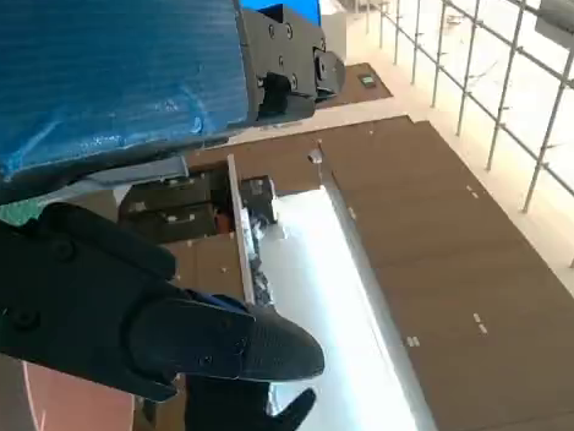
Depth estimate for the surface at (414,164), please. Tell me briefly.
From where the picture was taken, the surface at (414,164) is about 344.2 centimeters away.
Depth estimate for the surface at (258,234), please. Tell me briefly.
From where the picture was taken, the surface at (258,234) is about 328.4 centimeters away.
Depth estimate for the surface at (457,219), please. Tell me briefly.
From where the picture was taken, the surface at (457,219) is about 296.0 centimeters away.
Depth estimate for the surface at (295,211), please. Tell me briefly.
From where the picture was taken, the surface at (295,211) is about 343.9 centimeters away.
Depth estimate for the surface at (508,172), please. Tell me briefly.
From where the picture was taken, the surface at (508,172) is about 363.1 centimeters away.
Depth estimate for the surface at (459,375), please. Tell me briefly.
From where the picture was taken, the surface at (459,375) is about 216.6 centimeters away.
